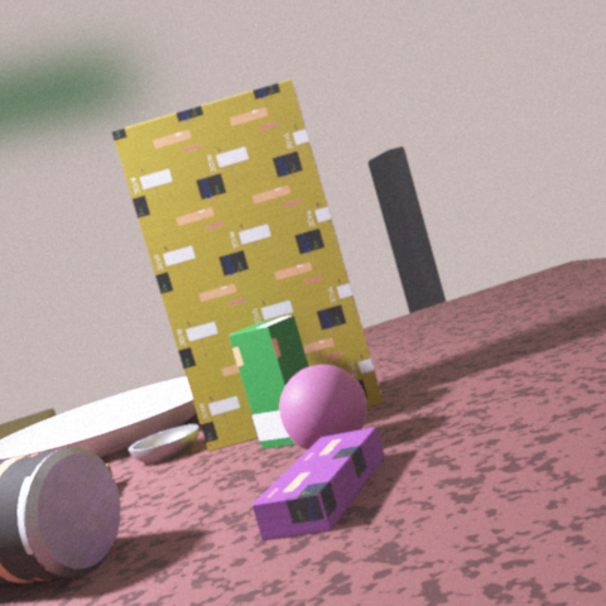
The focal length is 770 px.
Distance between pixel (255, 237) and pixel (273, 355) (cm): 10
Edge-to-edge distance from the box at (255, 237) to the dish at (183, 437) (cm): 1
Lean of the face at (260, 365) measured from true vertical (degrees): 0
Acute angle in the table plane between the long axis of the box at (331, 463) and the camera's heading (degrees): 23
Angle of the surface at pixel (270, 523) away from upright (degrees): 0
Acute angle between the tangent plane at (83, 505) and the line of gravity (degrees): 0
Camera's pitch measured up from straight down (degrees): 86
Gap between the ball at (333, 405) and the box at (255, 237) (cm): 7
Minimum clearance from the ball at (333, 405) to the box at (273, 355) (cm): 2
